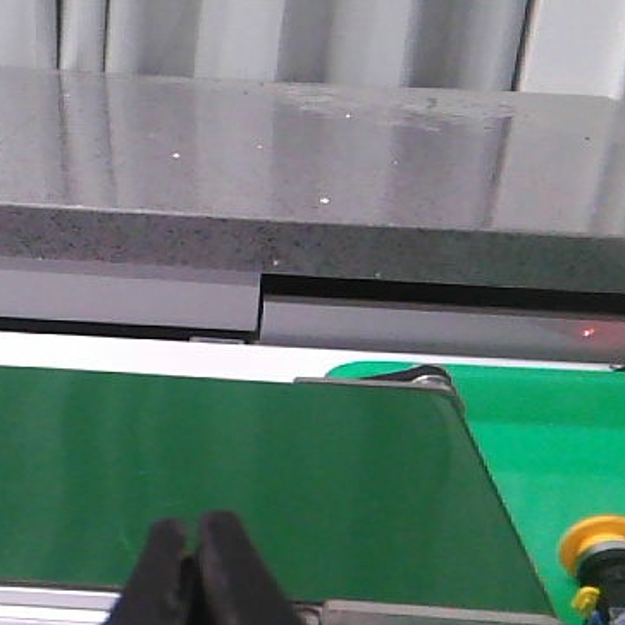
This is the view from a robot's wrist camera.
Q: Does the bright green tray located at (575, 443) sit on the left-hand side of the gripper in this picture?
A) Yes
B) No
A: B
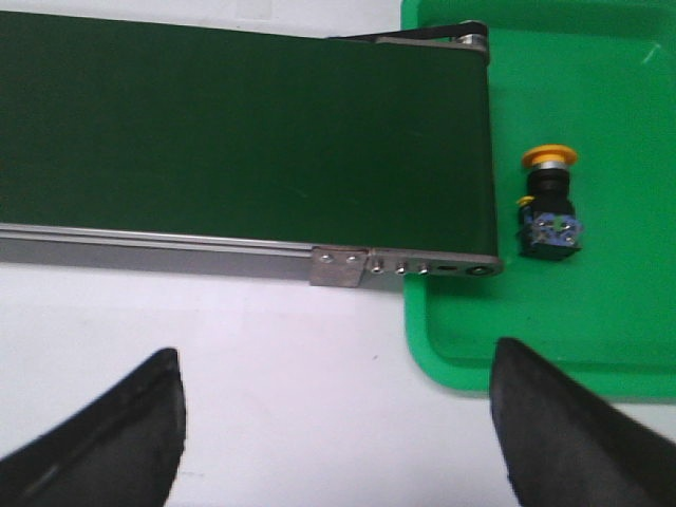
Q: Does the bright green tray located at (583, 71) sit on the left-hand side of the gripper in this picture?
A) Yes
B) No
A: B
